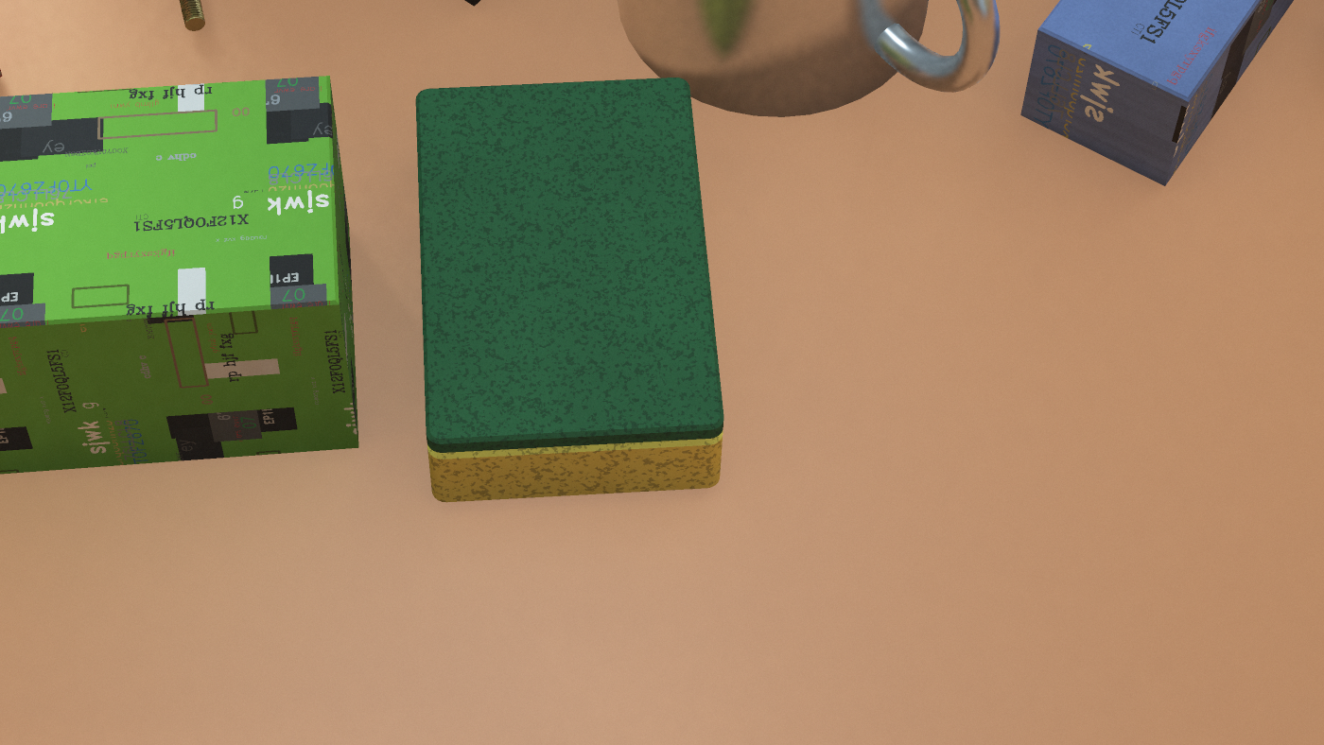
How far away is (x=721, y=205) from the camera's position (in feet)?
2.471

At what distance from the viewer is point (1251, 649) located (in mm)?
679

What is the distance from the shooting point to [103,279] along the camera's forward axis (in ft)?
2.148

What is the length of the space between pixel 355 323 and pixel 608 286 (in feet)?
0.246

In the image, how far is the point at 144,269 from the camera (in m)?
0.656

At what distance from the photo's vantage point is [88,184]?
0.670 metres

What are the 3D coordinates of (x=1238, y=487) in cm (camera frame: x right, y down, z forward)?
(14.9, 3.0, 70.5)

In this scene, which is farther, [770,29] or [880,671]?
[770,29]

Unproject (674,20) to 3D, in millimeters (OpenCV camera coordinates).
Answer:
(4, -97, 753)

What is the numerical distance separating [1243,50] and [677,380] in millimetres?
201

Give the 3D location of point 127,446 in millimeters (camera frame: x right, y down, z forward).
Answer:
(-136, 19, 695)

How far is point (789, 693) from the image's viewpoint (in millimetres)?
669

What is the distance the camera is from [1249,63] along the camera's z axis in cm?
78.4

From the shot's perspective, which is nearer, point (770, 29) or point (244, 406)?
point (244, 406)

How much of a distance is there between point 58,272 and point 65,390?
0.033 meters

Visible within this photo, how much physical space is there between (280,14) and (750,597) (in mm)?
233

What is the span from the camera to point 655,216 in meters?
0.712

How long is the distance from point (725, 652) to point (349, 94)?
8.11 inches

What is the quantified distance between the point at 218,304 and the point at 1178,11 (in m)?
0.277

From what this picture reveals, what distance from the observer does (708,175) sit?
0.759m
